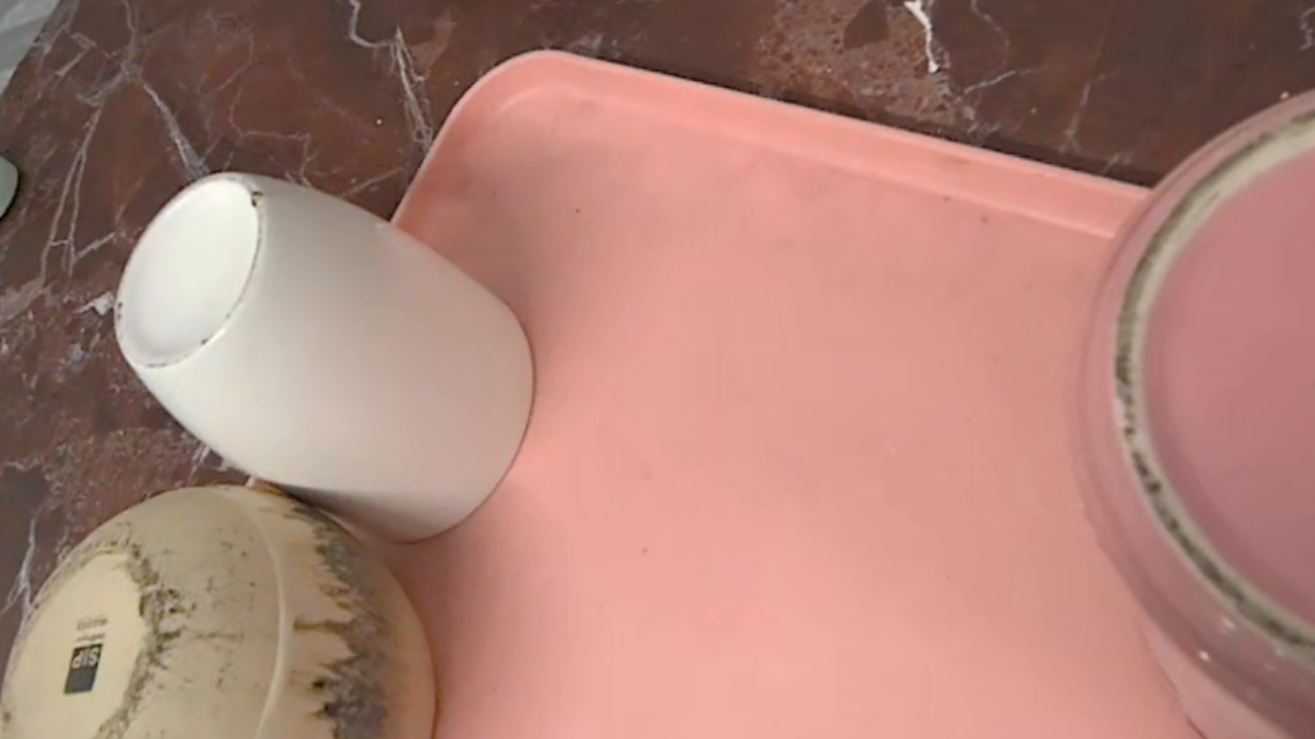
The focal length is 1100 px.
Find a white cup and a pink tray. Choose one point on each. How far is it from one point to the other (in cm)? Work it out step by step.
White cup: pixel (315, 343), depth: about 27.7 cm
Pink tray: pixel (780, 614), depth: about 27.5 cm
Difference across the image: about 13.3 cm
Depth difference = 27.7 - 27.5 = 0.2 cm
Straight-line distance = sqrt(difference across the image^2 + depth difference^2) = sqrt(13.3^2 + 0.2^2) = 13.3 cm
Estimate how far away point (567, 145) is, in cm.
37.5
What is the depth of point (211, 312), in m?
0.27
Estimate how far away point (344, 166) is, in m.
0.44
